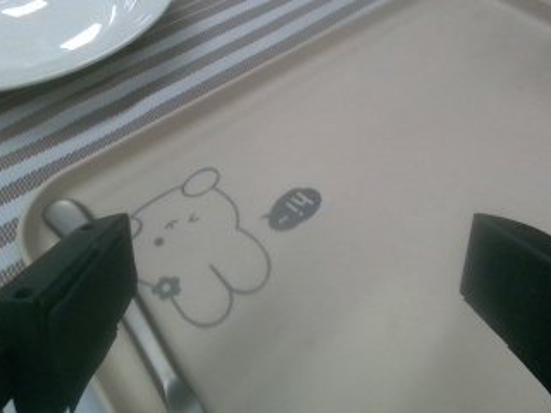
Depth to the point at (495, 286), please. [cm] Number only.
8.5

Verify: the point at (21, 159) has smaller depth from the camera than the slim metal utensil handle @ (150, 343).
no

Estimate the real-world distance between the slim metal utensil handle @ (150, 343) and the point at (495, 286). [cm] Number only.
12.6

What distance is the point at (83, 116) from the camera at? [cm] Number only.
21.7

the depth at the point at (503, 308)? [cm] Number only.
8.3

